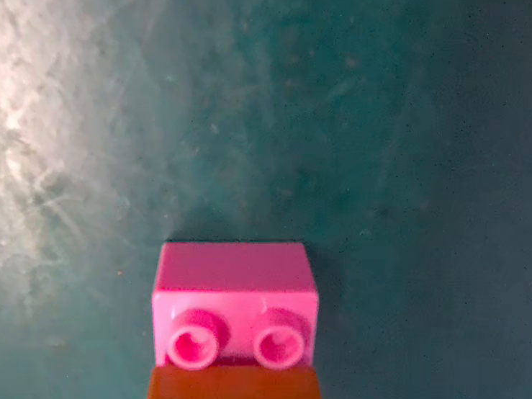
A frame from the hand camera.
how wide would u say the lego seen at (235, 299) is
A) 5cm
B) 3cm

B

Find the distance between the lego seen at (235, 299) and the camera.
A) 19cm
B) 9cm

B

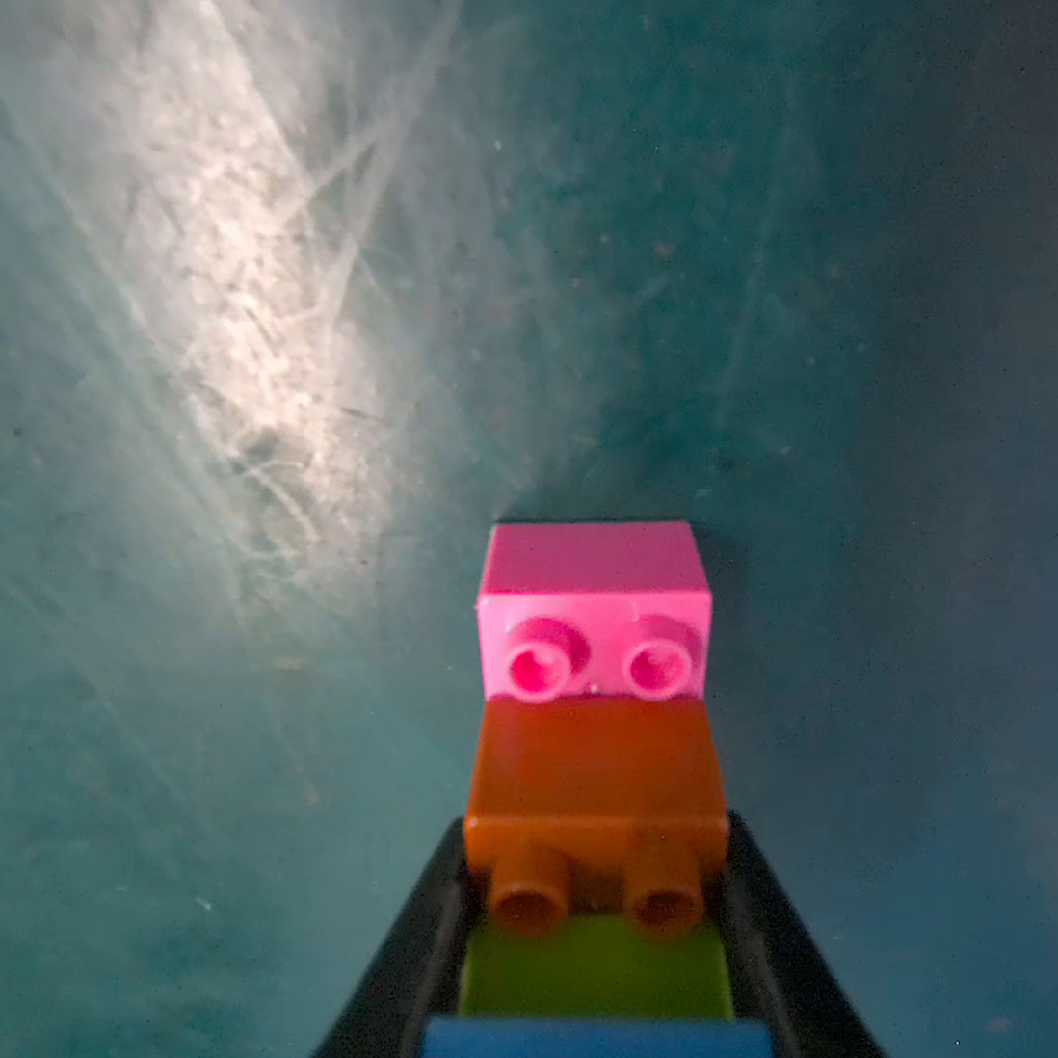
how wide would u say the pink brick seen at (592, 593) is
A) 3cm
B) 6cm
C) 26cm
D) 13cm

A

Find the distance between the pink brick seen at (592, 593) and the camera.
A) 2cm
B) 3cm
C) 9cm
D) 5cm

C

